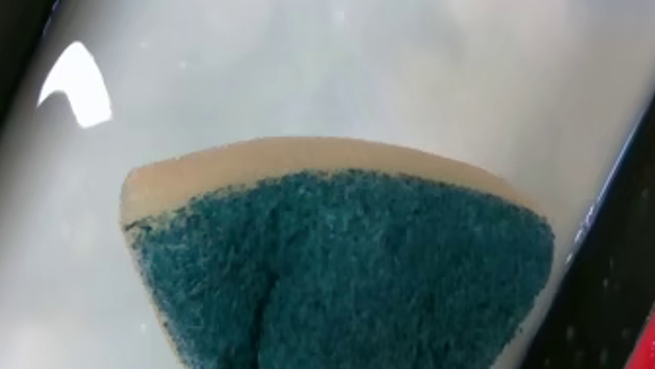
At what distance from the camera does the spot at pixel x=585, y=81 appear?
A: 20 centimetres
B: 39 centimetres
A: 20 centimetres
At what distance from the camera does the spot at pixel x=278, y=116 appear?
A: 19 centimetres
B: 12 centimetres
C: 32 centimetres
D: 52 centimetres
A: 19 centimetres
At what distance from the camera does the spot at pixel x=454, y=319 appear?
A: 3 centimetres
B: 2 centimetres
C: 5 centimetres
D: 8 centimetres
D: 8 centimetres
